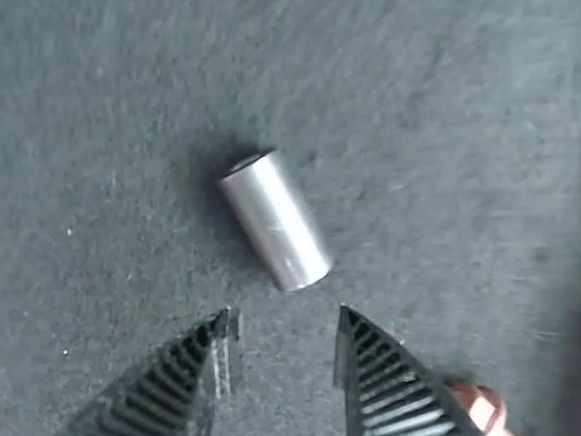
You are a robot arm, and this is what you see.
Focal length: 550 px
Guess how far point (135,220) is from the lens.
6.7 inches
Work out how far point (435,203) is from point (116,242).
4.2 inches
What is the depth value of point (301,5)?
6.6 inches
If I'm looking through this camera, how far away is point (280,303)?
7.3 inches
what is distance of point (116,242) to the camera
6.7 inches
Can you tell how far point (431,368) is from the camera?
8.0 inches
